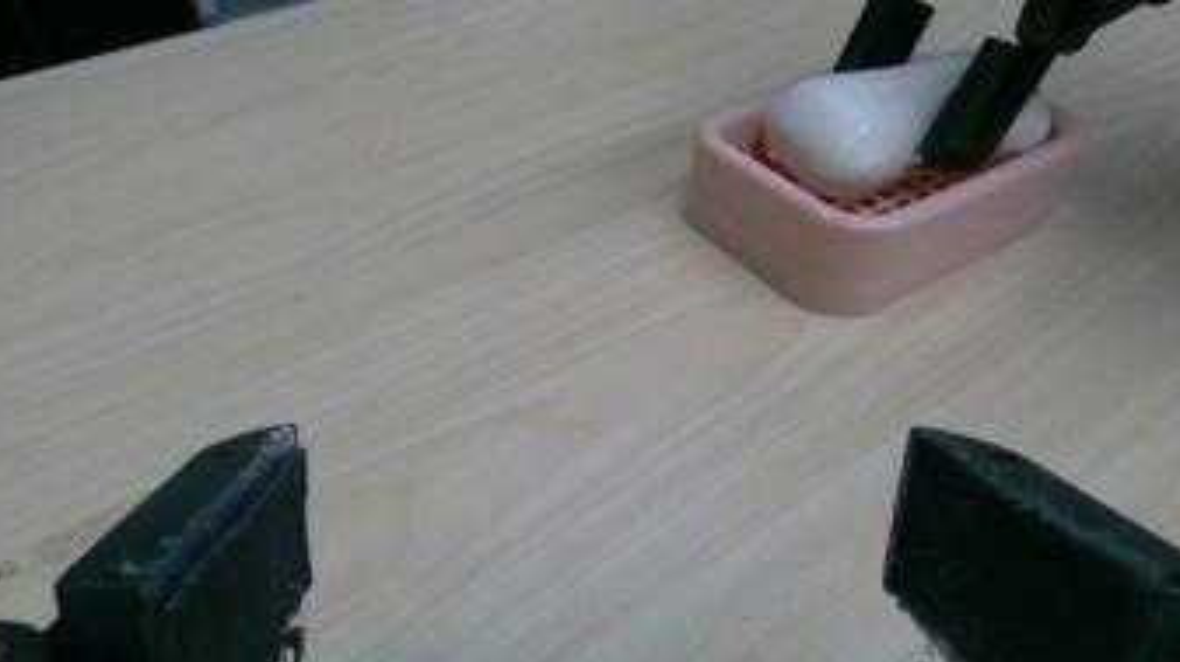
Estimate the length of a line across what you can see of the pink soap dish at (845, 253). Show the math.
Physical size ≈ 12.7 cm
Opposite edges: (684, 203), (1044, 217)
Size in the image = sqrt((1044 - 684)^2 + (217 - 203)^2) = 360 px
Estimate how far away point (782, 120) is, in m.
0.251
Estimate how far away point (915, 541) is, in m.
0.092
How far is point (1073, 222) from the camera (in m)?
0.279
